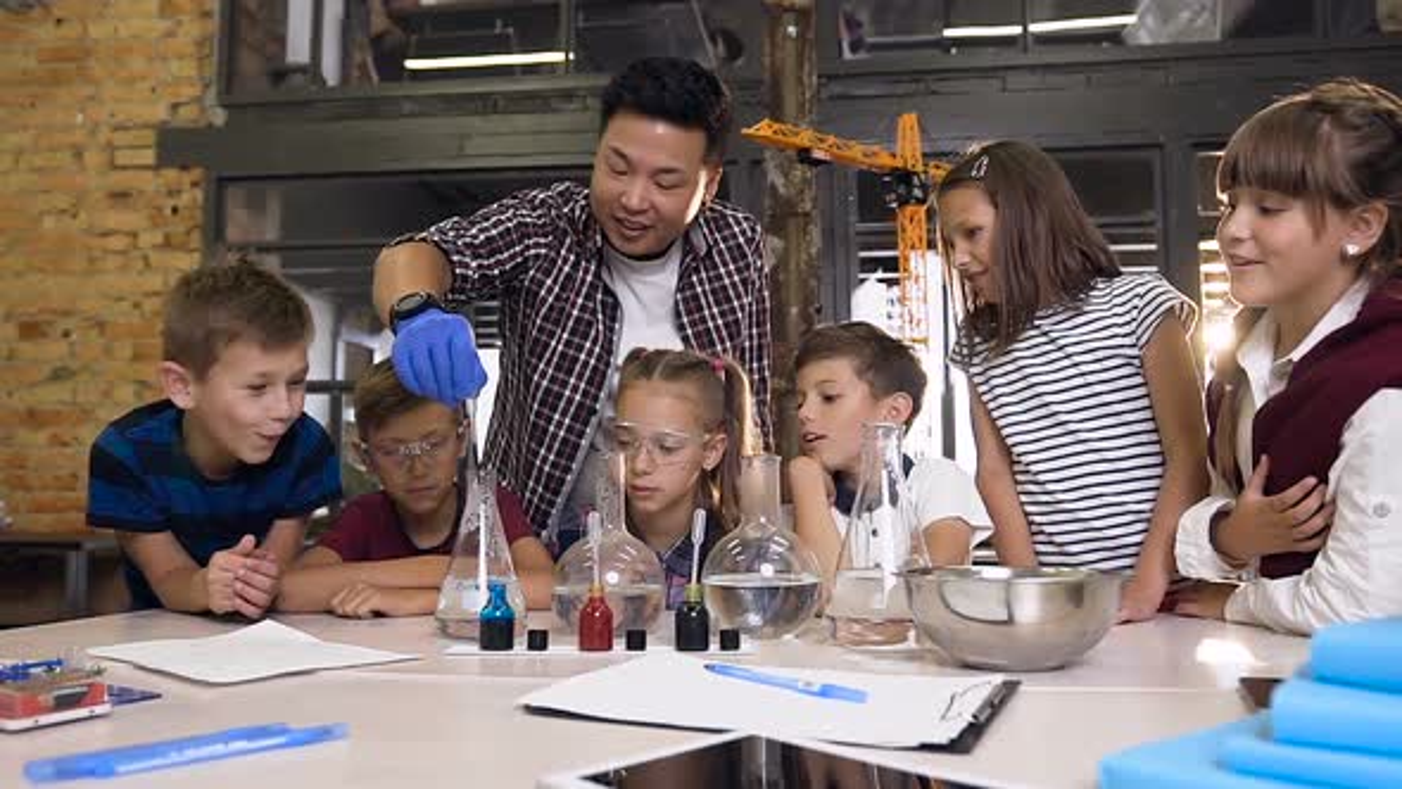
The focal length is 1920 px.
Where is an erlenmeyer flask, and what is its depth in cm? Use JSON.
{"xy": [878, 550], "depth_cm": 177.3}
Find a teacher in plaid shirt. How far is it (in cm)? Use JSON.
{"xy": [590, 286], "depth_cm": 254.1}
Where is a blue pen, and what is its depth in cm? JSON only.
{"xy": [790, 683], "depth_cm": 148.8}
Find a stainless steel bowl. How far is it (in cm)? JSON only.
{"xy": [1013, 614], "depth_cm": 156.7}
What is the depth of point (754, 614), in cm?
179.8
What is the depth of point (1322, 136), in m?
1.993
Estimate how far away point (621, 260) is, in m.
2.598
